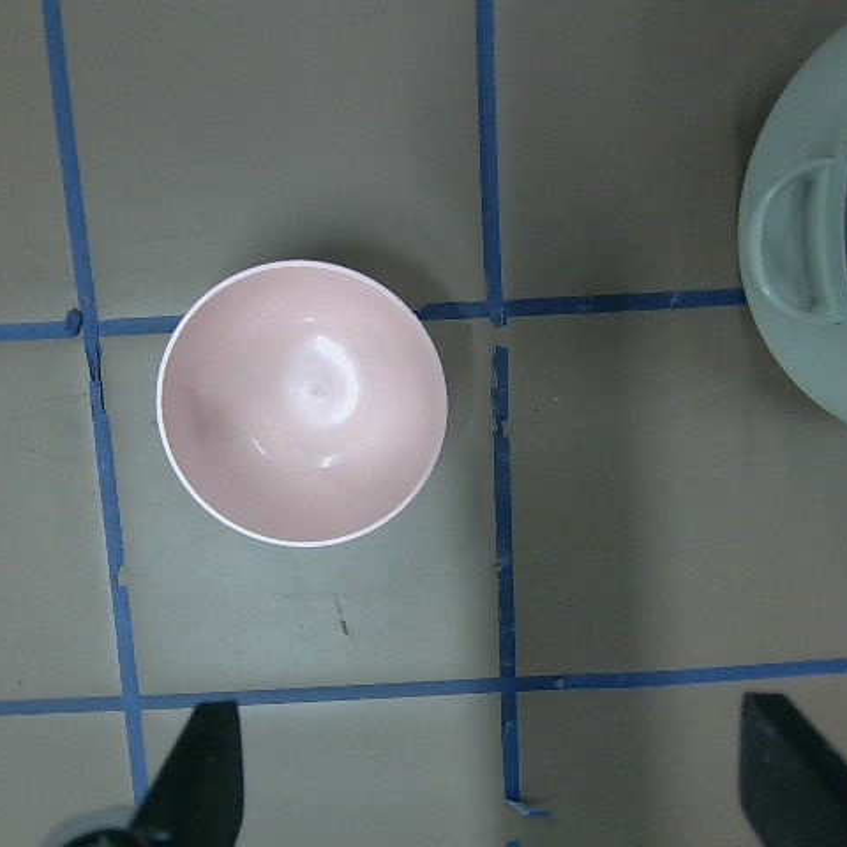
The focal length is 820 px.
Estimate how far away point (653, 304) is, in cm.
47.9
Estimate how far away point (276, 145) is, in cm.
46.2
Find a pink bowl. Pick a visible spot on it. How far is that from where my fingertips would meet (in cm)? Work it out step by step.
Where the fingertips would meet: at (484, 719), depth ≈ 16.0 cm
Pink bowl: at (304, 396), depth ≈ 48.0 cm
Ahead = object depth - fingertip depth = 48.0 - 16.0 = 32.0 cm
Right of the fingertips ≈ -8.2 cm
Down from the fingertips ≈ -7.4 cm
Distance = √(ahead² + right² + down²) = √(32.0² + (-8.2)² + (-7.4)²) = 33.9 cm
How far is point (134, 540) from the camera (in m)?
0.50
